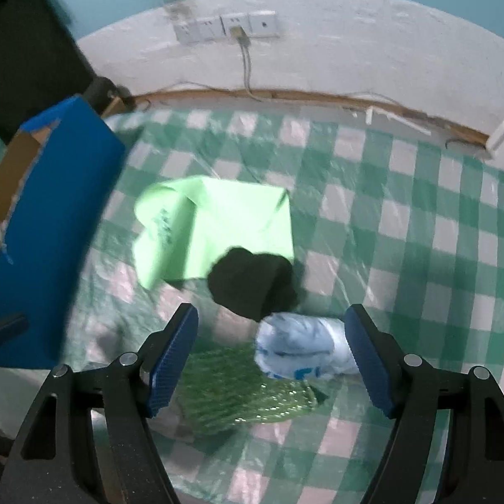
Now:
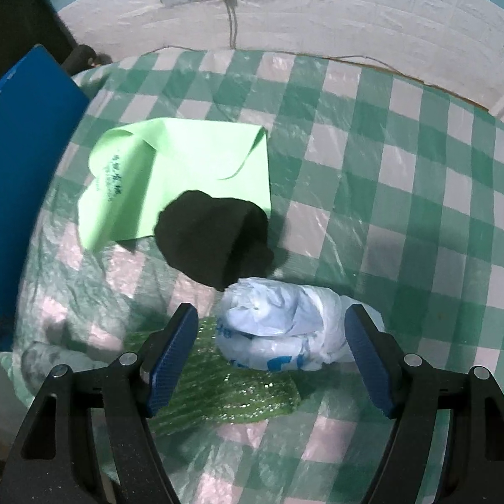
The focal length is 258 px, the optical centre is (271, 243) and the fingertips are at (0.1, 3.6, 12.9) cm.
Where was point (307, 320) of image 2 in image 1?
[322, 342]
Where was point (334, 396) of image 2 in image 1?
[343, 401]
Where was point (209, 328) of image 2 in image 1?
[248, 350]
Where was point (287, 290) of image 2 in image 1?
[307, 320]
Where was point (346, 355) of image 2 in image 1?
[351, 367]
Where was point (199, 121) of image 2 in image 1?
[233, 181]
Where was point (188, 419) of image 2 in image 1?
[228, 421]
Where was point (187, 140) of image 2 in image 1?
[224, 199]
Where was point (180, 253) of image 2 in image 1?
[229, 295]
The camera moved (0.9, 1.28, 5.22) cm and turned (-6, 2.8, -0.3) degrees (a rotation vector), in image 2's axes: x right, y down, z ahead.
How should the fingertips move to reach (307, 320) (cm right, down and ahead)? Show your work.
Match in image 1: (322, 342)
Lens distortion: small
With the camera's turn undone = (322, 342) rotated by (6, -2.8, 0.3) degrees = (307, 312)
Shift in y = 312 - 320 = -8 px, too small to triangulate
Estimated depth ≈ 12.0 cm
Right of the camera ≈ 1.7 cm
Down from the camera ≈ 3.8 cm
From the fingertips = (right, down, depth) - fingertips = (1.7, 3.8, 12.0) - (0.1, 3.6, 12.9) = (1.6, 0.2, -0.9) cm
Is that point where the fingertips would close? yes
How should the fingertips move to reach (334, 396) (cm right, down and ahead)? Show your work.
Match in image 1: (343, 401)
Lens distortion: too large to triangulate
Estimated depth ≈ 14.6 cm
Right of the camera ≈ 4.2 cm
Down from the camera ≈ 10.2 cm
From the fingertips = (right, down, depth) - fingertips = (4.2, 10.2, 14.6) - (0.1, 3.6, 12.9) = (4.1, 6.6, 1.7) cm
Is that point where the fingertips would close? no
